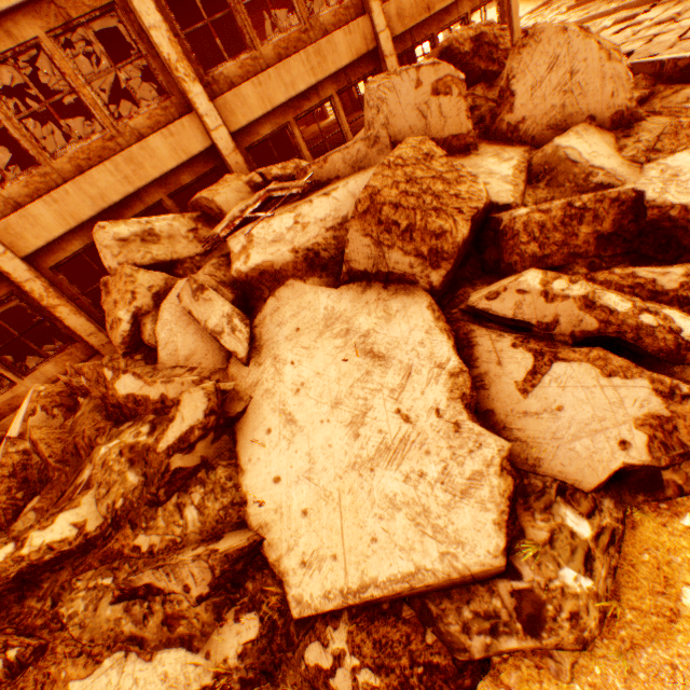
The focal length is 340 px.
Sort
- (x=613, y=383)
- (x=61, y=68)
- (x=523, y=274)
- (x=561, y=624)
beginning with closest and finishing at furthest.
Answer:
(x=561, y=624)
(x=613, y=383)
(x=523, y=274)
(x=61, y=68)

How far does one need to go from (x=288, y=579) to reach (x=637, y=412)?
330 centimetres

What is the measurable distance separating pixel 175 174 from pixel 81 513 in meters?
7.04

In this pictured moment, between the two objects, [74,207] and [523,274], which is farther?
[74,207]

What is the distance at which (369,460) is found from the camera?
3.29 metres

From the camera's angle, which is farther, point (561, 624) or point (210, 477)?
point (210, 477)

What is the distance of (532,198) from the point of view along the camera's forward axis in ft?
16.1

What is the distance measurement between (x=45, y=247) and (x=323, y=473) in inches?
305

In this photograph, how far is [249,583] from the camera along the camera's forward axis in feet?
11.2

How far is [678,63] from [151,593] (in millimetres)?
11257

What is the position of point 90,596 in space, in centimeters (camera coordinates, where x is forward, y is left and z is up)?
(332, 245, -242)

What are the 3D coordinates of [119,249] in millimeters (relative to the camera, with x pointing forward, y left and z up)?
(6227, 4076, 1722)

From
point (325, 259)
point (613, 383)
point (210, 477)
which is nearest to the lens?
point (613, 383)

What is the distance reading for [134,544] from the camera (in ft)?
11.7

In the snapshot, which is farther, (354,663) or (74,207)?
(74,207)

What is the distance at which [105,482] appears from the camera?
386 cm

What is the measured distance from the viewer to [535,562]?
8.61 feet

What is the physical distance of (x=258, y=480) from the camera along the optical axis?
3.73 metres

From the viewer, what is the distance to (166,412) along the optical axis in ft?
14.6

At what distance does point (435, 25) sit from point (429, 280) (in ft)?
32.6

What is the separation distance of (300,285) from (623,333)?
12.4 feet

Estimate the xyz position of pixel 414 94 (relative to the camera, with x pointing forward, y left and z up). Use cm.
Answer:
(493, -99, 358)

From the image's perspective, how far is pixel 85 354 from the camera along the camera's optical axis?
8188 mm
